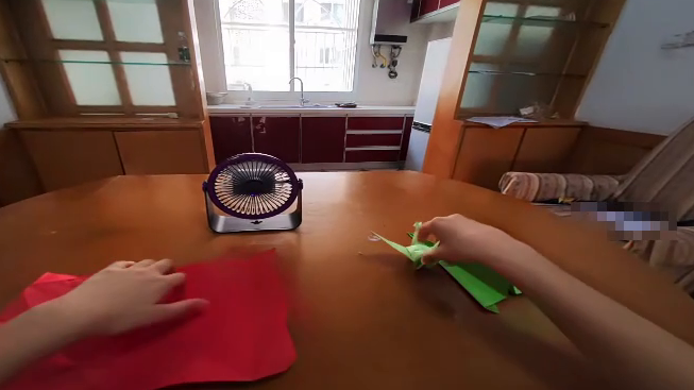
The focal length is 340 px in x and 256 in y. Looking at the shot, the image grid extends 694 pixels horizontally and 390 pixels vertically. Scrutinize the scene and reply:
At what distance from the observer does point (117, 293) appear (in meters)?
0.28

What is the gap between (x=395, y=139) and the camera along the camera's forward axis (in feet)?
11.48

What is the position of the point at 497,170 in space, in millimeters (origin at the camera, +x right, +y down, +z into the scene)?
(876, -187, 2086)

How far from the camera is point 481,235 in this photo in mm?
362

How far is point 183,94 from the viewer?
1.76 m

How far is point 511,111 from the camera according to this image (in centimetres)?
232.0

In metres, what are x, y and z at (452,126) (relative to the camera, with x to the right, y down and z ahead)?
(0.613, -0.532, 2.058)

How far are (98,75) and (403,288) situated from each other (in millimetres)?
2205

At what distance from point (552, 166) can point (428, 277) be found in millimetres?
2045

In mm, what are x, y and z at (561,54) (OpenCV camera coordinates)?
(1299, -1142, 2214)

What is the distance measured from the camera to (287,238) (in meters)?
0.56

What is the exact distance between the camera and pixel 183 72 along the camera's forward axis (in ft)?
5.66

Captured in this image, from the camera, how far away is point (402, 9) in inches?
131.85

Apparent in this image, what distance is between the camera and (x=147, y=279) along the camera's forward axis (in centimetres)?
30.9
